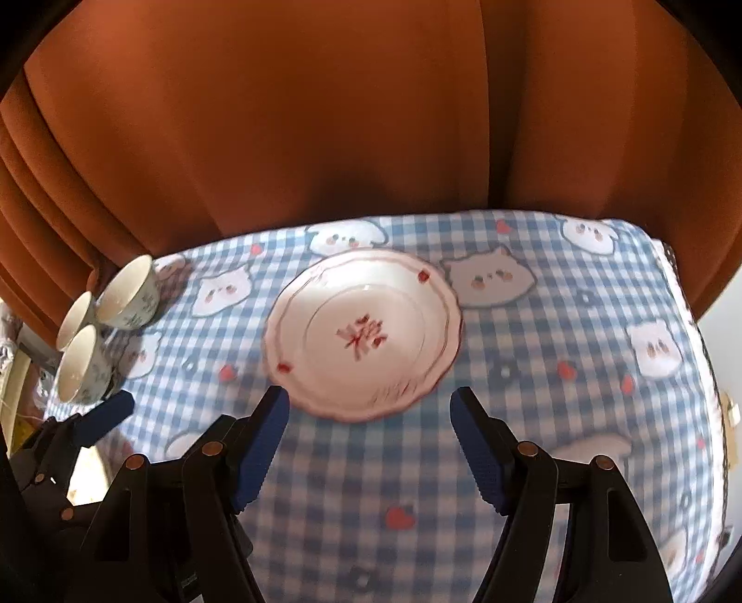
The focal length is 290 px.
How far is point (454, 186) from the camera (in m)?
0.312
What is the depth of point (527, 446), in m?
0.071
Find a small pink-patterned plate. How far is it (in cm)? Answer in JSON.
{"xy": [361, 336], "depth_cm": 26.7}
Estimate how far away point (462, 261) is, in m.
0.309
